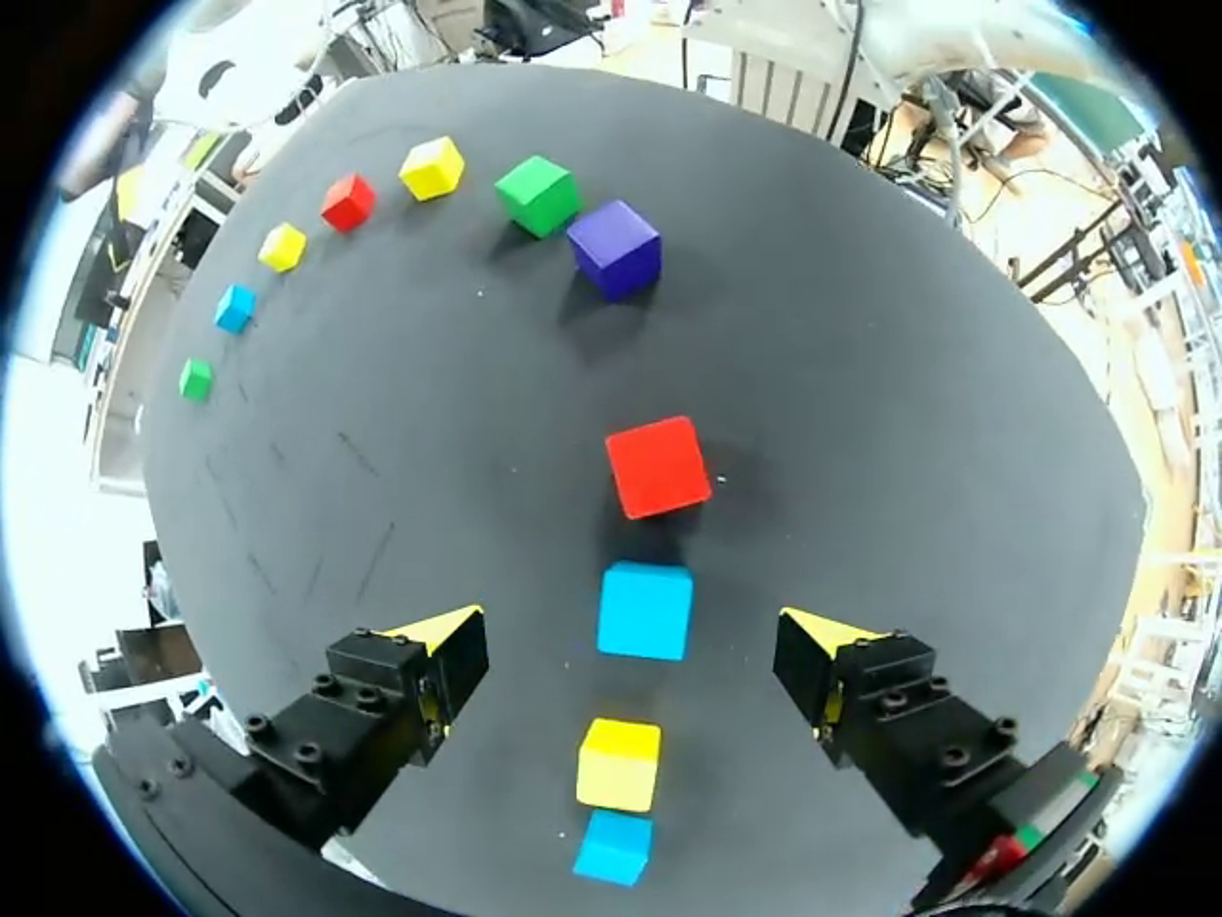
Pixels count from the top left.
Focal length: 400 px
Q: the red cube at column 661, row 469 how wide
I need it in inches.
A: Something like 1.2 in.
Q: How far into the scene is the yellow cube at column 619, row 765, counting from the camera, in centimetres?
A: I'd estimate 12.3 cm.
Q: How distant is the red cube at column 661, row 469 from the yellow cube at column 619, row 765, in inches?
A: I get 4.5 in.
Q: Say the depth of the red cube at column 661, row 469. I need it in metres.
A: That's 0.135 m.
